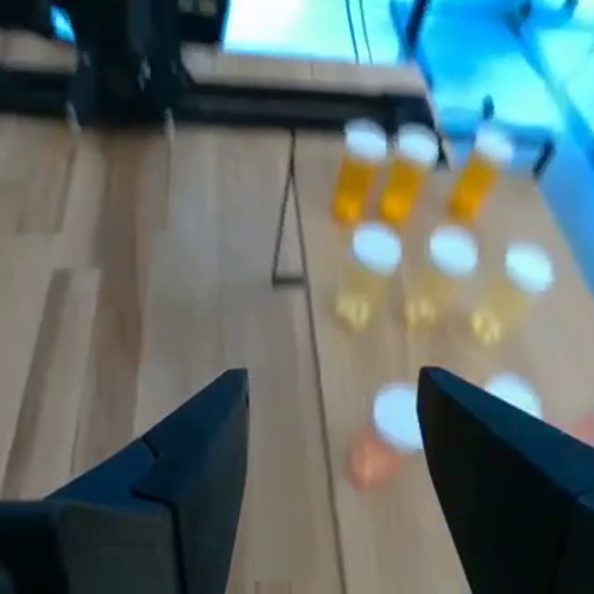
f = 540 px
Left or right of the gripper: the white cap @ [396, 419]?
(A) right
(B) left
A
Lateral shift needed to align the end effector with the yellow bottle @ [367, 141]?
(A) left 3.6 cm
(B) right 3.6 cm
B
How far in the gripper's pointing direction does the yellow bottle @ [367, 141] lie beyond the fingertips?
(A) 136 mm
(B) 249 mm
B
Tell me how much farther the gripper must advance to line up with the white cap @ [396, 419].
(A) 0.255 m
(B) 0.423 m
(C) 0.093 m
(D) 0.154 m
C
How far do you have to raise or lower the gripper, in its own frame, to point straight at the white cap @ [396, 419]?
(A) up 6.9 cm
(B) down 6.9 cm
B
